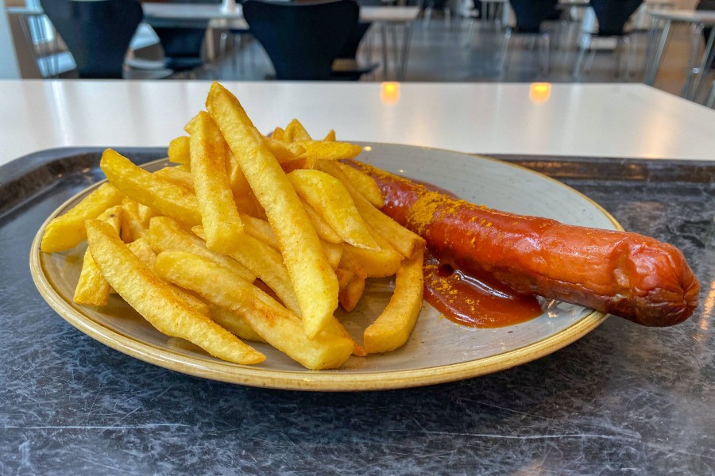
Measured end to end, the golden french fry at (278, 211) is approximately 10.8 centimetres.
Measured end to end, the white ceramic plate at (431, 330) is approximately 23.0 centimetres.
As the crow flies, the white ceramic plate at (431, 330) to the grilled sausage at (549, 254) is 6.2 centimetres.
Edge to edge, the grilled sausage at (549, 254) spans 3.1 centimetres.
